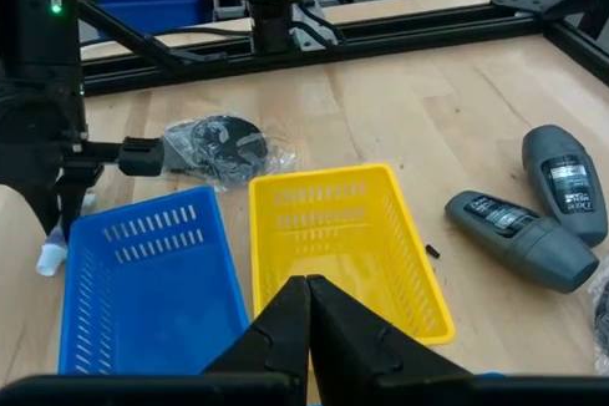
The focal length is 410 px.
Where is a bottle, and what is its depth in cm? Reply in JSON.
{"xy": [528, 240], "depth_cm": 28.1}
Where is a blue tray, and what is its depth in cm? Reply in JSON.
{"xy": [155, 318], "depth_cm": 31.4}
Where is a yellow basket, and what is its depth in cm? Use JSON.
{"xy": [331, 226], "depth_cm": 34.9}
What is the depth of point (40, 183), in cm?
28.6
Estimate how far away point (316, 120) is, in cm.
46.7
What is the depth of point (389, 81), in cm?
50.5
